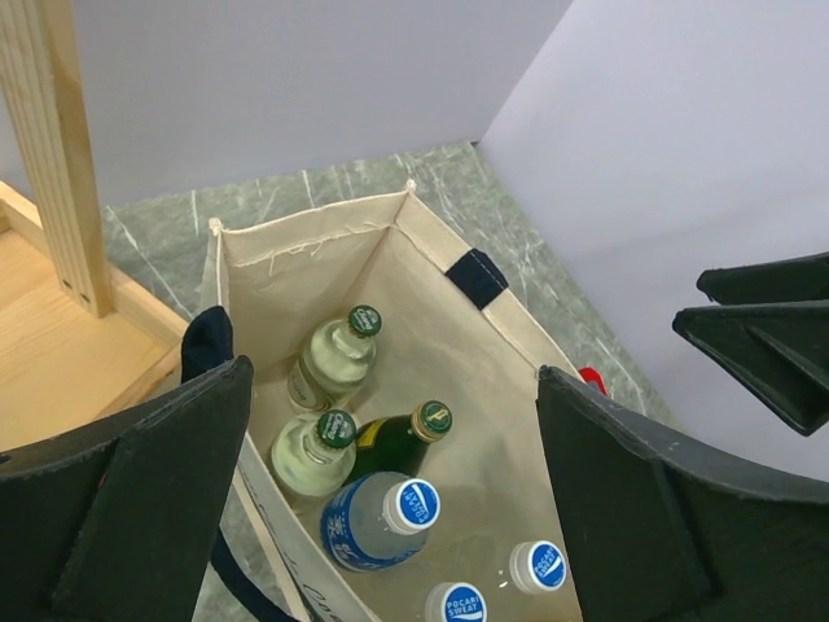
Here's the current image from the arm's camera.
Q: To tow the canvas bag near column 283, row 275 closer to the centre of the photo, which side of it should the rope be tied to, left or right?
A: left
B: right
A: B
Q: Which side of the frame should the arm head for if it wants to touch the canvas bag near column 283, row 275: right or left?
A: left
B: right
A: A
